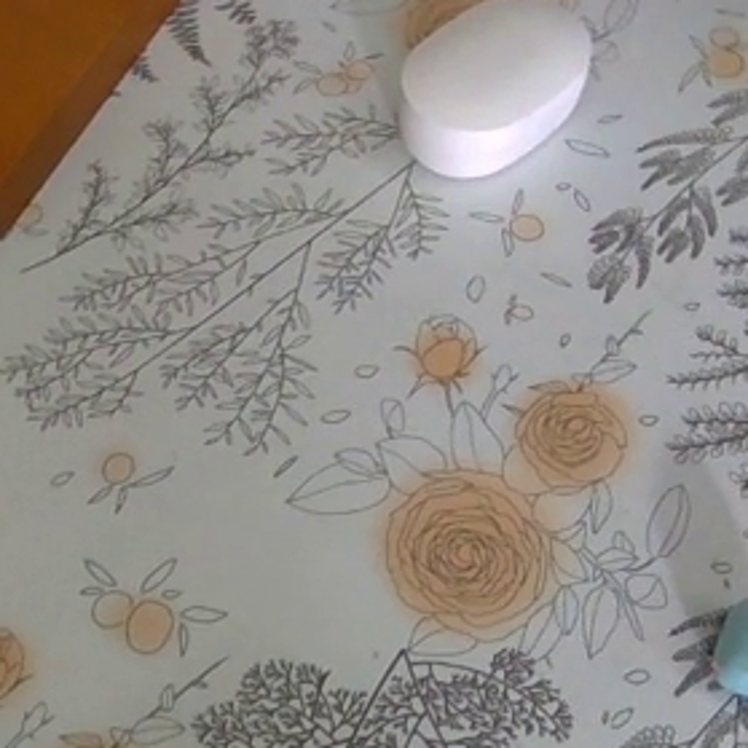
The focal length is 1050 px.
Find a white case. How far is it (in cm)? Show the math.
Position in the image: (497, 81)
Edges: (404, 141), (585, 26)
Span in pixels = √((585 − 404)² + (141 − 26)²) = 214 px
Real span ≈ 6.0 cm
Depth = focal length × real span / span in pixels = 1050 × 6.0 / 214 = 29.4 cm
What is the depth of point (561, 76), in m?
0.287
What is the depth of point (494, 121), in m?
0.281
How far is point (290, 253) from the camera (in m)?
0.295
